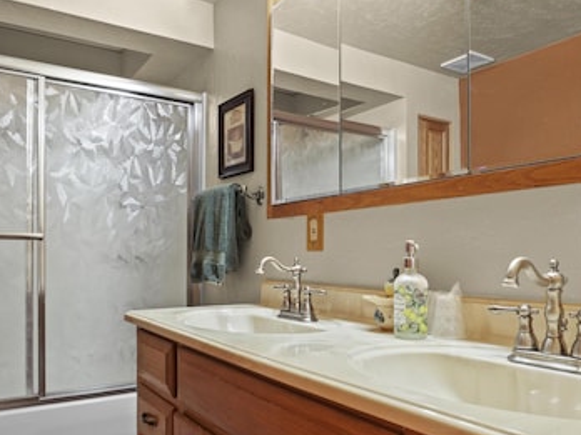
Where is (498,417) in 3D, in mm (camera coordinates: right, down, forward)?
(231, 224, 543)

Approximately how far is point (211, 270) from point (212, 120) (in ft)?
2.64

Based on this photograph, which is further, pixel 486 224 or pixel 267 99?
pixel 267 99

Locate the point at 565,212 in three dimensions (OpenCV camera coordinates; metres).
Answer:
(0.55, -0.01, 1.02)

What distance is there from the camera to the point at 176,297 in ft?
7.93

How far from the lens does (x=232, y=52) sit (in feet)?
7.50

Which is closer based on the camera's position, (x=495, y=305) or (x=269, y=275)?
(x=495, y=305)

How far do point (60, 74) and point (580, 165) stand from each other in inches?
79.8

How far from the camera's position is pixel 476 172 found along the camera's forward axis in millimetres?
1159

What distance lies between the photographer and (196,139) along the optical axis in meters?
2.50

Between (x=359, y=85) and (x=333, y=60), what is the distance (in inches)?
6.9

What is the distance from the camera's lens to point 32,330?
203cm

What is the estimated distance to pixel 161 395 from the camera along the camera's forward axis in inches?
52.8

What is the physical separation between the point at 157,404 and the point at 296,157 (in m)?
0.97

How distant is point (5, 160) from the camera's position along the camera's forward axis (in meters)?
2.03

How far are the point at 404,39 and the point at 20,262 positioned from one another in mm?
1726

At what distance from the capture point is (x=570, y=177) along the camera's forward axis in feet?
3.23

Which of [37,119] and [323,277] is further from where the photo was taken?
[37,119]

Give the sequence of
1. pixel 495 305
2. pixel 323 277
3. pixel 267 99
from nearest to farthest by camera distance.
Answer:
1. pixel 495 305
2. pixel 323 277
3. pixel 267 99

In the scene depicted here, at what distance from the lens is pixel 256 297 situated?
80.0 inches

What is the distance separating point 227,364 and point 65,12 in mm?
1760

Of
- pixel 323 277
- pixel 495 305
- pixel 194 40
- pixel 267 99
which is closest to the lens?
pixel 495 305

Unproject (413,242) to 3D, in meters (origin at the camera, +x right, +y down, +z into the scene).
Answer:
(0.30, 0.06, 1.22)
